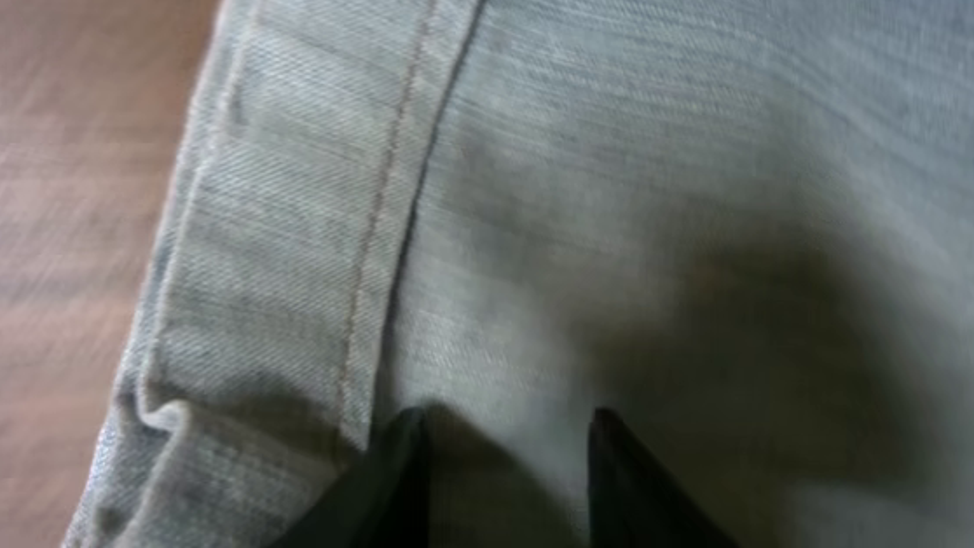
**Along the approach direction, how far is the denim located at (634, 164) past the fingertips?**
Looks like 3.3 cm.

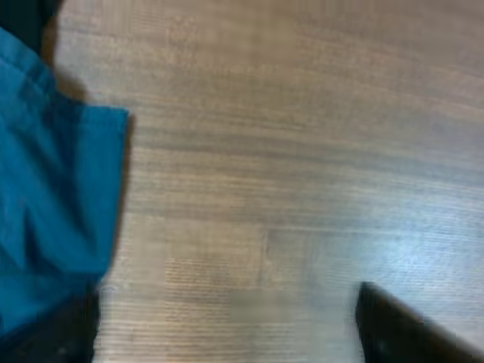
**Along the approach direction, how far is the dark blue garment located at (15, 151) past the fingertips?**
Looks like 7.8 cm.

